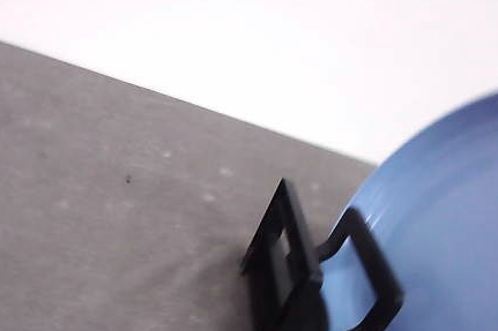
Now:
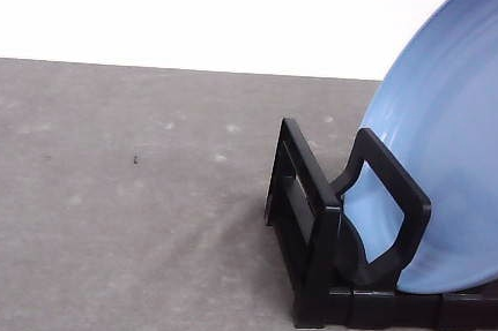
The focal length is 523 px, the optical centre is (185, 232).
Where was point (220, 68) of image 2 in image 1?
[224, 112]
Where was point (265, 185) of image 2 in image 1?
[247, 234]
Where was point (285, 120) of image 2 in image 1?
[285, 180]
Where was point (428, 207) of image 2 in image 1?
[400, 297]
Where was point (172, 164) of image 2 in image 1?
[163, 193]
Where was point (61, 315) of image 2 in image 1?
[27, 316]
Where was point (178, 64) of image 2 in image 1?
[186, 97]
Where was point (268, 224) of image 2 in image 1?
[243, 274]
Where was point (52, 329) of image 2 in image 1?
[15, 328]
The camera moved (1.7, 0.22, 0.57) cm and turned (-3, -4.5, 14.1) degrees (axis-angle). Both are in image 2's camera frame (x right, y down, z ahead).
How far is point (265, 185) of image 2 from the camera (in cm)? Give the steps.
Match in image 1: (247, 234)
Lens distortion: small
Corrected for the turn = (247, 234) rotated by (3, 4.5, -14.1) degrees = (284, 186)
Shift in x = 284 - 265 = 19 px
Pixels from centre = 284 - 185 = 99 px
Depth = (focal length * move right - pixels from centre * move ahead) / shift = (523 * 1.7 - 99 * 0.57) / 19 = (889.1 - 56.43) / 19 = 832.67 / 19 = 43.8 cm
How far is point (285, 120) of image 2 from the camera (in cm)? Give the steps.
Match in image 1: (285, 180)
Lens distortion: small
Corrected for the turn = (285, 180) rotated by (3, 4.5, -14.1) degrees = (309, 123)
Shift in x = 309 - 285 = 24 px
Pixels from centre = 309 - 185 = 124 px
Depth = (focal length * move right - pixels from centre * move ahead) / shift = (523 * 1.7 - 124 * 0.57) / 24 = (889.1 - 70.68) / 24 = 818.42 / 24 = 34.1 cm
